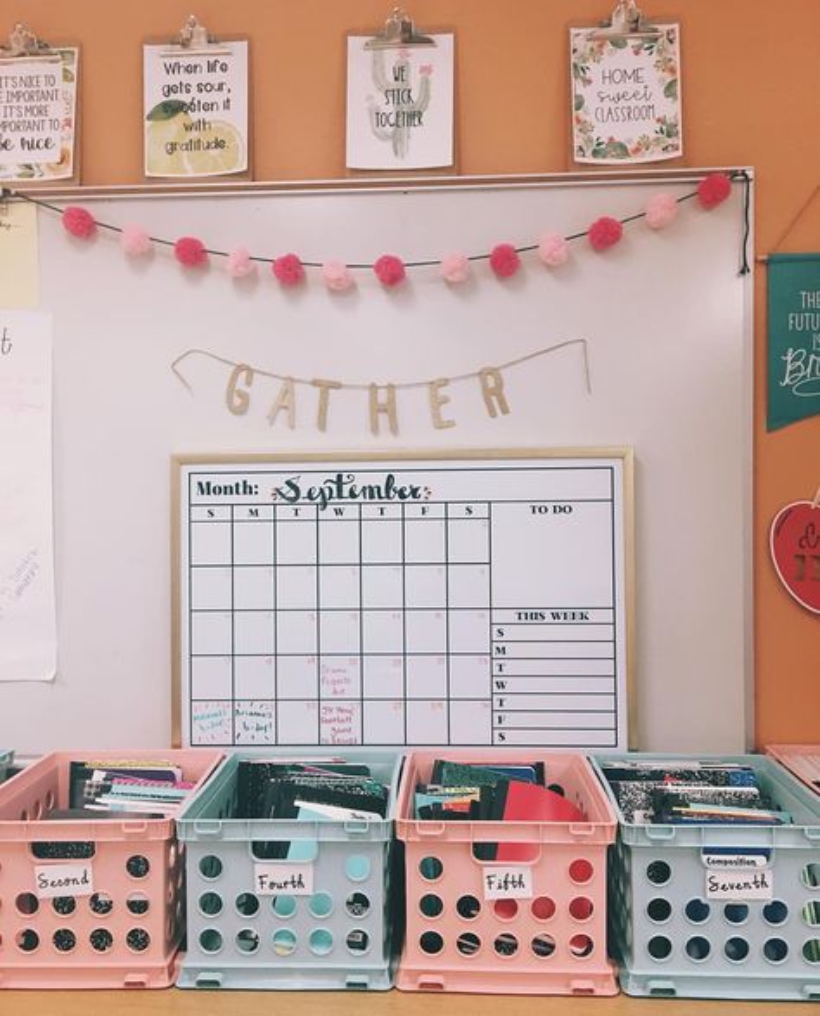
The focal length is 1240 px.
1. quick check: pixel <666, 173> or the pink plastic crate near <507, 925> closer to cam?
pink plastic crate near <507, 925>
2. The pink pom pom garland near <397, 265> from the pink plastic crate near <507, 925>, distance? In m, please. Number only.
1.21
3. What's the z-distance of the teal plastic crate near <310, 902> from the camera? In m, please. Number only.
2.04
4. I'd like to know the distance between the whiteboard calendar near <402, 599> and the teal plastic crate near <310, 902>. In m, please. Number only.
0.61
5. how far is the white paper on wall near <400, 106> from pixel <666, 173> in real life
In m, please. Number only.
0.53
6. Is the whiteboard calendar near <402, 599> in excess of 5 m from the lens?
no
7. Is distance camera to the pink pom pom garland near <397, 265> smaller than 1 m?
no
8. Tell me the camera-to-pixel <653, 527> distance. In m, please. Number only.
2.39
